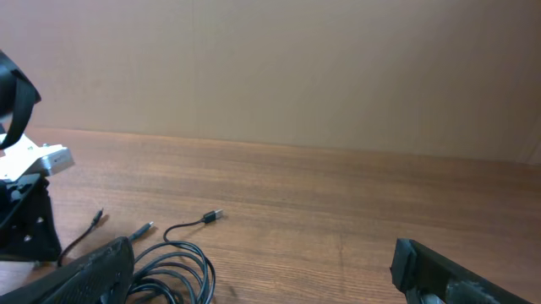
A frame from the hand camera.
camera range to the spot at pixel column 533, row 95 - 0.534 m
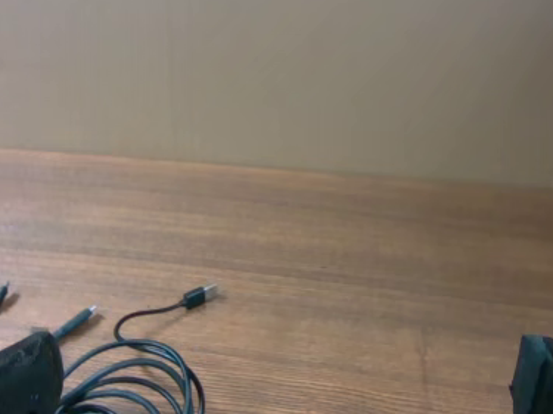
camera range to the spot at pixel column 123, row 255 - 0.453 m
